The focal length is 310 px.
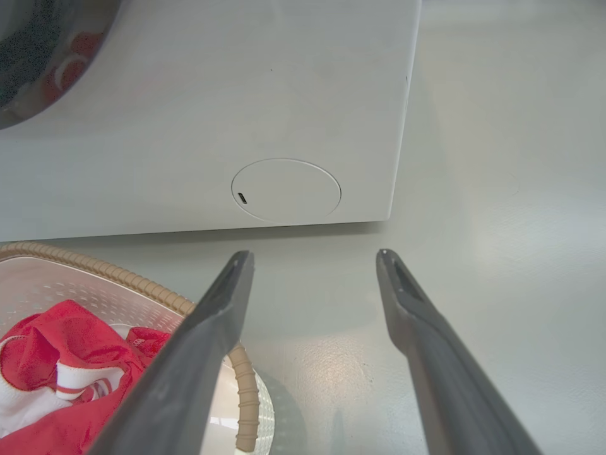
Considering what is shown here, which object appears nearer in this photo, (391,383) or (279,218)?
(391,383)

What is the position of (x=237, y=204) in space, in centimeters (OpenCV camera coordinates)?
(-7.4, -2.5, 35.6)

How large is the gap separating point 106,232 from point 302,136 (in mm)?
303

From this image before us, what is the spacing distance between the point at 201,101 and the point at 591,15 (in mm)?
875

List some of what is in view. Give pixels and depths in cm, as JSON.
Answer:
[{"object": "white washing machine", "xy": [205, 126], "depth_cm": 27.0}]

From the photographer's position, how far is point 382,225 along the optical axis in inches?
16.04

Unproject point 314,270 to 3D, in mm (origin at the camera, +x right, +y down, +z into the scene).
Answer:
(15, 54, 385)

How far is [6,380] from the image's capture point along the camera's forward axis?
223mm

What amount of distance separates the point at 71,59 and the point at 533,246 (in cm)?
46.2

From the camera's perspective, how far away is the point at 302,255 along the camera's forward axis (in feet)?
1.316

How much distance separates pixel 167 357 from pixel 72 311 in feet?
0.855

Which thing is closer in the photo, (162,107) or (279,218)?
(162,107)

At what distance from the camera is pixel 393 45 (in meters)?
0.212

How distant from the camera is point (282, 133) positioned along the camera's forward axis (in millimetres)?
273

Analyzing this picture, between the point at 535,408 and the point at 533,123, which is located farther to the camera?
the point at 533,123

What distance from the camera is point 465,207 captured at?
1.321 ft

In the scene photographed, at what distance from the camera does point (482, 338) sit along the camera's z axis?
30.4 cm

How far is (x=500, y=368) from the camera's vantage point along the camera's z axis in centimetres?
28.5
